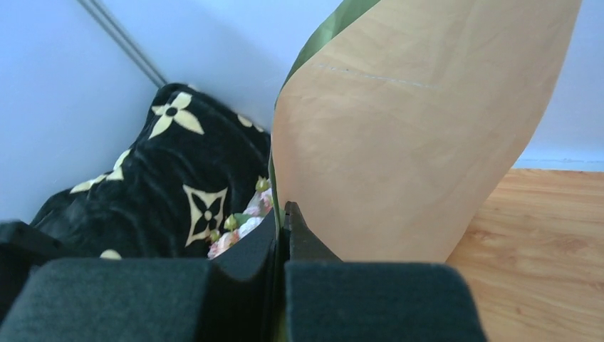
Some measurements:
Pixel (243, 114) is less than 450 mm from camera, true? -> No
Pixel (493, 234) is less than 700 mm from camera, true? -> Yes
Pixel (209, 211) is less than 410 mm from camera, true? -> No
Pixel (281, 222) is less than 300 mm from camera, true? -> Yes
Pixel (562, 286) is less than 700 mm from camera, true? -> Yes
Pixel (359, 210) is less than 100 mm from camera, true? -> No
